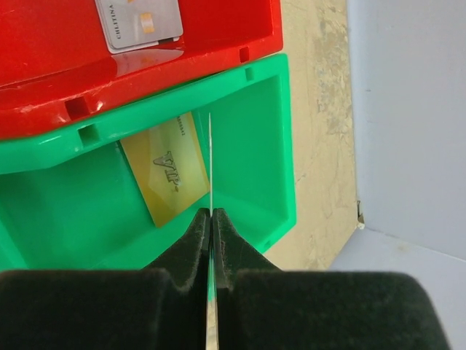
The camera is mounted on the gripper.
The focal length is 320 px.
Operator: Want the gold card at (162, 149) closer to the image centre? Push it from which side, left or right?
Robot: left
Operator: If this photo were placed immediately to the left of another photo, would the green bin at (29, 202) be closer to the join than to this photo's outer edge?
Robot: no
